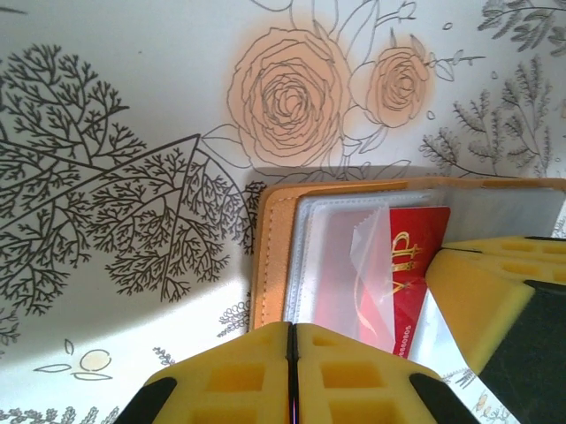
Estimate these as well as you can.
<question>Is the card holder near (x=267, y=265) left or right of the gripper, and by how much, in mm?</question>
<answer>left by 8</answer>
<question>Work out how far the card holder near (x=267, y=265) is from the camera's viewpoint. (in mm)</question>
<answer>105</answer>
